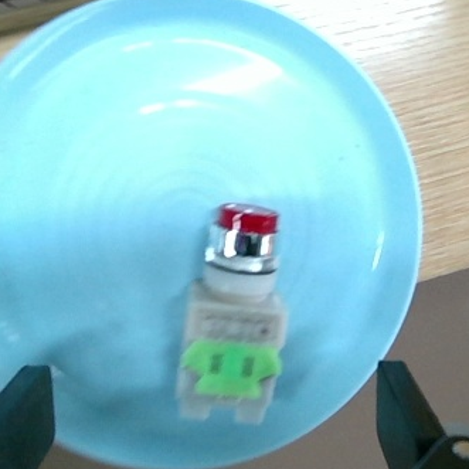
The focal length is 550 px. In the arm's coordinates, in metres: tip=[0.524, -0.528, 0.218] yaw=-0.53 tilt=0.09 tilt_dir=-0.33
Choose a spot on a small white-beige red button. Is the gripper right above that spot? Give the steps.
Small white-beige red button: pixel (237, 311)
Going straight down, the gripper lands at: (215, 333)
Error right in the picture ≈ 0.008 m
Error up in the picture ≈ 0.008 m
Picture right, in the arm's axes = (cos(yaw), sin(yaw)) = (cos(-0.53), sin(-0.53)) = (0.863, -0.506)
Picture up, in the arm's axes = (-sin(yaw), cos(yaw)) = (0.506, 0.863)
Move = error right × picture right + error up × picture up = 0.008 × (0.863, -0.506) + 0.008 × (0.506, 0.863) = (0.011, 0.003) m
Goal = tip + move = (0.524, -0.528) + (0.011, 0.003) = (0.535, -0.525) m
Distance to move = √(0.011² + 0.003²) = 0.011 m
Lined up (within 0.02 m)? 0.011 < 0.02, so yes
